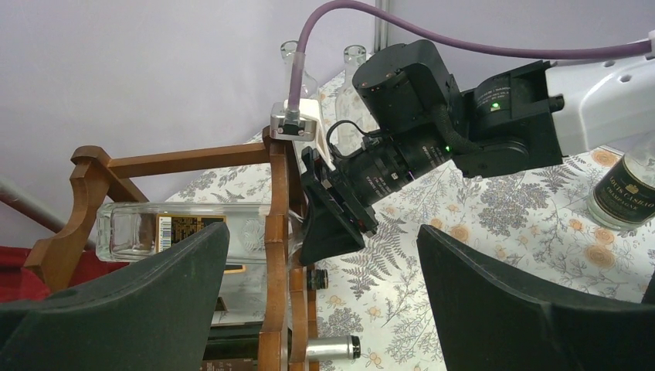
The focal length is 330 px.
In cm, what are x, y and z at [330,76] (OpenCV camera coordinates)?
(0.5, -28.5, 83.9)

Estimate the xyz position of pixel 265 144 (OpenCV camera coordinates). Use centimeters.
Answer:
(-6.6, -4.6, 34.5)

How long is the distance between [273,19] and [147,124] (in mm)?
304

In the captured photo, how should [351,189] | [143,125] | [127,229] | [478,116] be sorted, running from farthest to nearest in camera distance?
[143,125]
[127,229]
[351,189]
[478,116]

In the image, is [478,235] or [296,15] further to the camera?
[296,15]

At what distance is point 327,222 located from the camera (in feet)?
1.124

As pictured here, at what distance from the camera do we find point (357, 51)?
43.5cm

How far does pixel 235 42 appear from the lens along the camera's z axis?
0.596 m

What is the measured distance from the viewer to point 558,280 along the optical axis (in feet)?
1.586

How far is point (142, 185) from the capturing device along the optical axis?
0.600 meters

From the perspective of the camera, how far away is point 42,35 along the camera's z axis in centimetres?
39.8

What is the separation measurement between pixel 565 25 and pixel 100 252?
2.674 ft

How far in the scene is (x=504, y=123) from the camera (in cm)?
25.8

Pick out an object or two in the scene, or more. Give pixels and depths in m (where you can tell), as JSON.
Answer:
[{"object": "clear wine bottle", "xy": [186, 232]}, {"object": "wine rack", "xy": [276, 193], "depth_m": 0.318}]

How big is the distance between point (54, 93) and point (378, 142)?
433 mm

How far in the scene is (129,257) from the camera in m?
0.353

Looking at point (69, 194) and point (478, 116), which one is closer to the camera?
point (478, 116)

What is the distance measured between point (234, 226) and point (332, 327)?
22.4 centimetres
